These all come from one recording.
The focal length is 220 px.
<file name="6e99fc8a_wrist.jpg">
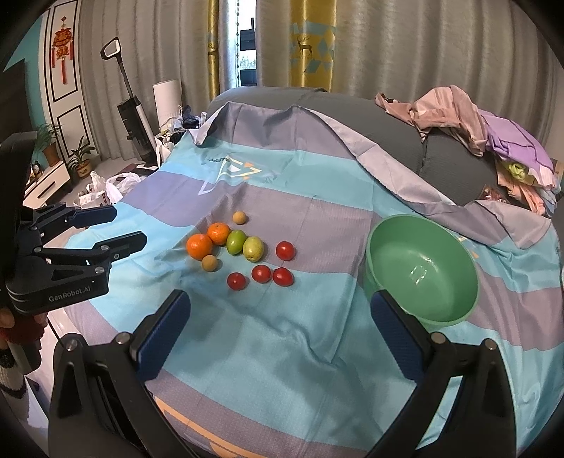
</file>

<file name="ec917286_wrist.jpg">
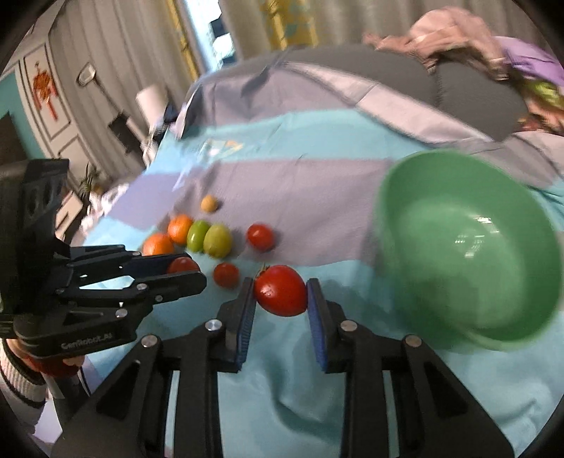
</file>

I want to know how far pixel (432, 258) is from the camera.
approx. 7.2 in
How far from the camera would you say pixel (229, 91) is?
approx. 19.3 in
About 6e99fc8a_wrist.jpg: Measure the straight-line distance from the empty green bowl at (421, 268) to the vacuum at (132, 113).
approx. 63.7 in
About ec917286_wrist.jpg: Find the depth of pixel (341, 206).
approx. 9.3 in
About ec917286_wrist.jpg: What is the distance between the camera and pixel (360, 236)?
approx. 7.6 in
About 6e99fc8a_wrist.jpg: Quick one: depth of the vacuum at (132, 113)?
approx. 39.0 in
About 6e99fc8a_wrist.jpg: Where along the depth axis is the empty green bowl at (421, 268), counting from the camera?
approx. 13.1 in
